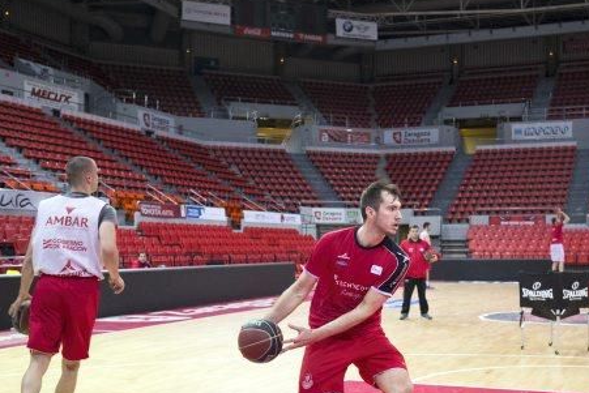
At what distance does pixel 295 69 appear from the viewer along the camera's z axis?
43140 millimetres

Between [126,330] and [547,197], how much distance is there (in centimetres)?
2350

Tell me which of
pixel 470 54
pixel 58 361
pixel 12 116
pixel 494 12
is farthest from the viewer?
pixel 470 54

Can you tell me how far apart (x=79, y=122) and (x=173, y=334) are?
66.1ft

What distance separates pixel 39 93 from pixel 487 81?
81.2 feet

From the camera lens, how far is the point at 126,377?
7865 millimetres

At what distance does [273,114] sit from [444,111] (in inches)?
382

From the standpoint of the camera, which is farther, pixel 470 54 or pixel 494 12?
pixel 470 54

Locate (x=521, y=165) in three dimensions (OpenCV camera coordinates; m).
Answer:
(11.26, -1.56, 33.75)

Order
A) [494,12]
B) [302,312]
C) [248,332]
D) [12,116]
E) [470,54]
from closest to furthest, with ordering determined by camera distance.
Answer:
[248,332]
[302,312]
[12,116]
[494,12]
[470,54]

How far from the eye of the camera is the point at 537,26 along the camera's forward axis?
37948 mm

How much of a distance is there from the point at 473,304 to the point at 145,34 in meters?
29.5

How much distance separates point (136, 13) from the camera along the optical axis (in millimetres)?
39920

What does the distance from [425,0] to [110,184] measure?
20.0 m

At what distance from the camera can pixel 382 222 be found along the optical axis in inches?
152

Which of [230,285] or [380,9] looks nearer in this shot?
[230,285]

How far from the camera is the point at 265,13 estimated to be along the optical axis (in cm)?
3306

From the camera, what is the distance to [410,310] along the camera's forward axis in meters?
15.6

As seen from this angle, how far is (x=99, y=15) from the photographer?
38.6 m

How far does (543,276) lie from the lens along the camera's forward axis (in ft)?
30.0

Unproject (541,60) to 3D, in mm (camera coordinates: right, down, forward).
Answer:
(14673, -8072, 40643)

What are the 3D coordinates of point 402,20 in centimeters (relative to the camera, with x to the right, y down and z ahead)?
(618, -998, 3954)
